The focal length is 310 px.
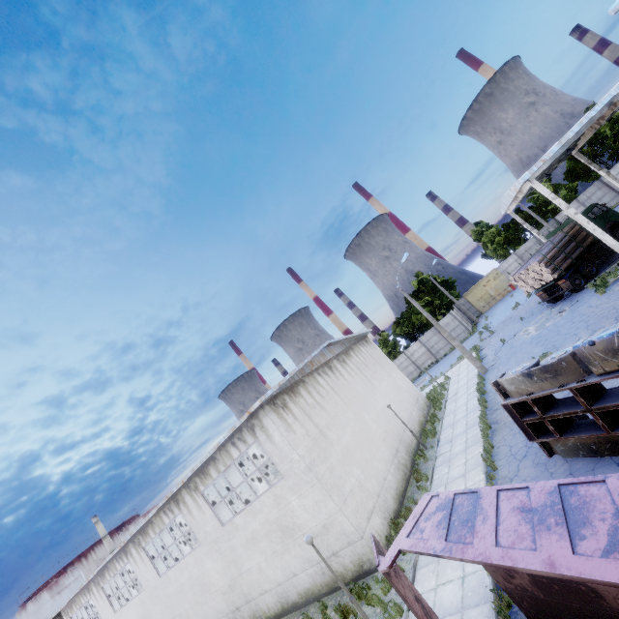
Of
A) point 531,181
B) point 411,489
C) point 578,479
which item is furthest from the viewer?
point 531,181

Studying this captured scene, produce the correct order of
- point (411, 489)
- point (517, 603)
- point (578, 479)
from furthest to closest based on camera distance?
1. point (411, 489)
2. point (517, 603)
3. point (578, 479)

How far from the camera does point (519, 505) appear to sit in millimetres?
4816

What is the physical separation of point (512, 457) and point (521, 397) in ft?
11.6

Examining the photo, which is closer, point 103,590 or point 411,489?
point 411,489

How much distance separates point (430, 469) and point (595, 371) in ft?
35.5

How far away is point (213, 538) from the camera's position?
1653 centimetres

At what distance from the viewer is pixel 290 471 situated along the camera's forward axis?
1359 cm

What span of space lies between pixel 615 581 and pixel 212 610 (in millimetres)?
21851

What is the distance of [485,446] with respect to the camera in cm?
1345

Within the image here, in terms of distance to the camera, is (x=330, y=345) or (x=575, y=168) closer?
(x=330, y=345)

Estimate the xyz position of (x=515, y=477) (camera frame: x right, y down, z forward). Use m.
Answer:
(7.16, 5.85, 10.78)

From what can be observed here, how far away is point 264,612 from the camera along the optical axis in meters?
15.4

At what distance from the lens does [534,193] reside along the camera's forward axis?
1757 inches

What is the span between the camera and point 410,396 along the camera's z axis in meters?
24.9

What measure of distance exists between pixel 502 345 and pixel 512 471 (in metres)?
16.4

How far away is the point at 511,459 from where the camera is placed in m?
11.8

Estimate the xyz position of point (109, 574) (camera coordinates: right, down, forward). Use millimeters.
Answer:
(-14348, 19003, 22234)

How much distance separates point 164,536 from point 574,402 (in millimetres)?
42796

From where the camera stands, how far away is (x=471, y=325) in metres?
44.0

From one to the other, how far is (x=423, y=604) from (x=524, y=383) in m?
6.61

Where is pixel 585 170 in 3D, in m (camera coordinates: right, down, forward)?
(35.85, -18.02, 40.19)
